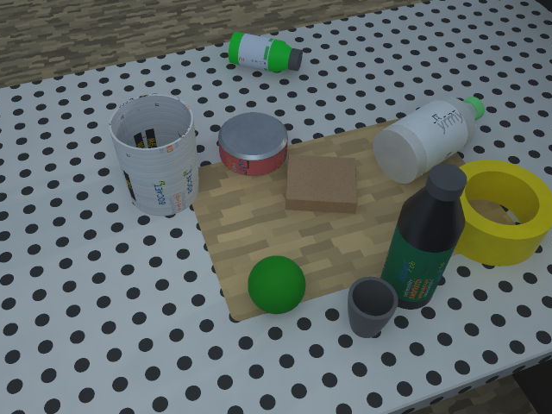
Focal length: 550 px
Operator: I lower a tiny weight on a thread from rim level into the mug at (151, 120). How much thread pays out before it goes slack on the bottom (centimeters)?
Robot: 10.0 cm.
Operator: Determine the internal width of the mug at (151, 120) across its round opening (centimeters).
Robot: 8.3 cm.
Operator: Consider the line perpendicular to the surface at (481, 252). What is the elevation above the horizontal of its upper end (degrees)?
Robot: 0°.
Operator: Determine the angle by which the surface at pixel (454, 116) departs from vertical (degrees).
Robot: 65°.
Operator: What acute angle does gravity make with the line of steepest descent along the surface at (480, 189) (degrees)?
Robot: 0°.
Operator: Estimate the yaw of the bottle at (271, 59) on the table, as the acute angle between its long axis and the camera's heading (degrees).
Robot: 74°.
